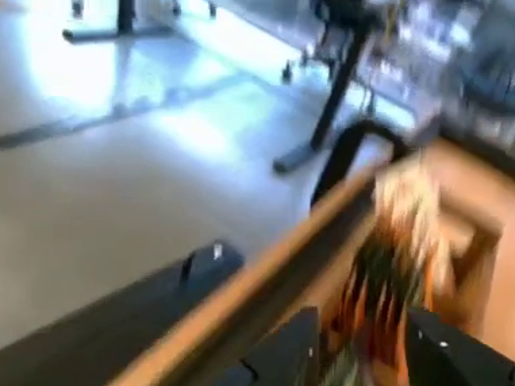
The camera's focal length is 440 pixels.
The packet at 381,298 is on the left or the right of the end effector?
Right, no doubt.
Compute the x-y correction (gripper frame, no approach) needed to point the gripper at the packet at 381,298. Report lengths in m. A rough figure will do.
Move the gripper 0.02 meters right and 0.04 meters down.
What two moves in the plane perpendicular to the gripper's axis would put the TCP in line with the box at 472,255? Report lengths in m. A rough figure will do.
In the gripper's own frame, pointing the fingers straight at the box at 472,255 calls for a shift of 0.10 meters right and 0.05 meters down.
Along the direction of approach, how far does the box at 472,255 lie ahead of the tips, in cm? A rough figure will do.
That'd be 19 centimeters.
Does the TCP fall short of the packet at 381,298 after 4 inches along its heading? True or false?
false
